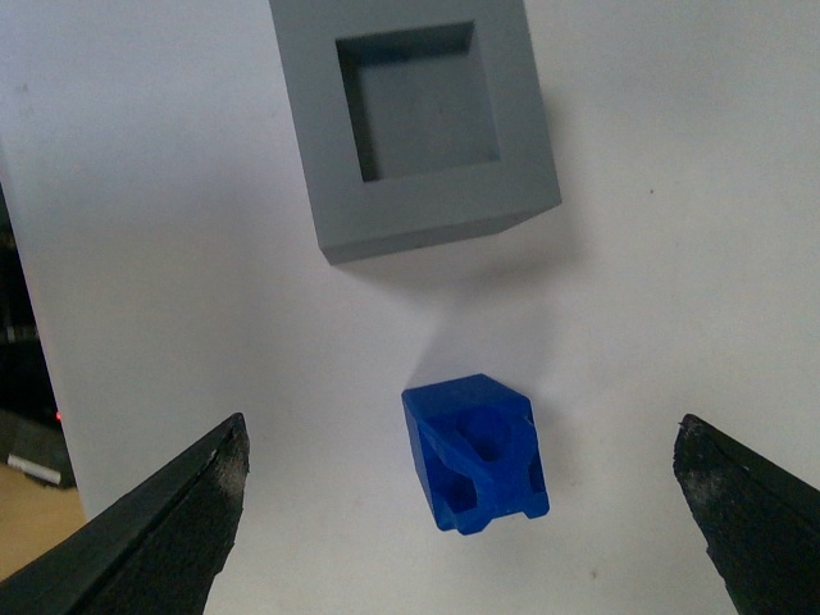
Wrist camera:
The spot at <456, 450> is 0.086 m above the table.
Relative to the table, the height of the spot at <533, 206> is 0.084 m.
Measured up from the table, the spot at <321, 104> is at 0.083 m.
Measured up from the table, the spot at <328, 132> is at 0.082 m.
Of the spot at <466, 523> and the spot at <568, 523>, the spot at <568, 523> is lower.
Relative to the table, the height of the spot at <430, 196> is 0.083 m.
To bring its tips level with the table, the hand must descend 0.162 m.
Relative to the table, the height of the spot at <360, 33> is 0.083 m.
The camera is 0.260 m above the table.
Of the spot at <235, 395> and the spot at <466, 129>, the spot at <235, 395> is lower.
